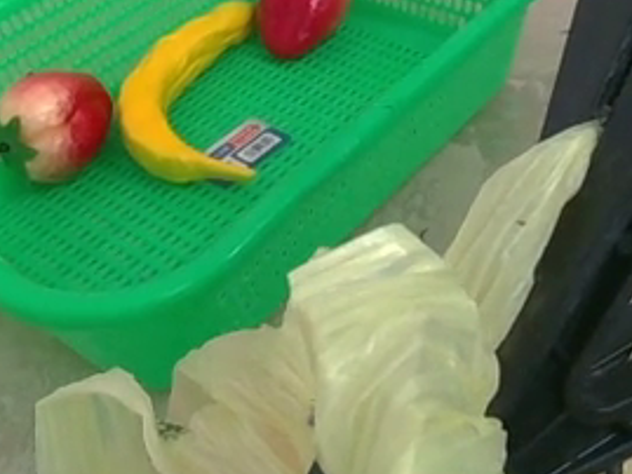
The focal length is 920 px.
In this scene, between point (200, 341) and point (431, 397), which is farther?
point (200, 341)

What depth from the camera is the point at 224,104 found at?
566 mm

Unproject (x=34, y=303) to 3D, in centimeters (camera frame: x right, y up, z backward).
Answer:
(-10.0, -2.3, -33.5)

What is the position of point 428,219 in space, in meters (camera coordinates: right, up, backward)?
(0.060, 0.010, -0.481)

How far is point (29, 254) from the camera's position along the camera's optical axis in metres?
0.49

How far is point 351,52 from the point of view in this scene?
1.949 ft

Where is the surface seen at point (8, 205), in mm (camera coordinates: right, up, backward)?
(-171, 19, -519)

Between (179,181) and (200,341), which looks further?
(179,181)

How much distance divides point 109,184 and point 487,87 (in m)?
0.22

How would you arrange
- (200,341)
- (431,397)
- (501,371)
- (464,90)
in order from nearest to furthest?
(431,397) < (501,371) < (200,341) < (464,90)

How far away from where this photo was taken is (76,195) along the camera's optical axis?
519 millimetres

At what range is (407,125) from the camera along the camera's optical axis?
1.446 ft

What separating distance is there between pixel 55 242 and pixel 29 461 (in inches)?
5.03

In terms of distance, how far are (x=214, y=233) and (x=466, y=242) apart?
1.233 ft

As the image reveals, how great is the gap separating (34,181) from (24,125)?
3.5 centimetres

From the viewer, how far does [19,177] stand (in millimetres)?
522

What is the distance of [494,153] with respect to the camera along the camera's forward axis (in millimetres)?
514

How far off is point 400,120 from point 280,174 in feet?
0.39

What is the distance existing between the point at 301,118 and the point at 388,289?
45.8 cm

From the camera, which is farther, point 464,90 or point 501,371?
point 464,90

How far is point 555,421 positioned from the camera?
115 millimetres

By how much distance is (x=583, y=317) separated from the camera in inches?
4.30

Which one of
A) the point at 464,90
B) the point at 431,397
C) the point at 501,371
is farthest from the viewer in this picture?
the point at 464,90
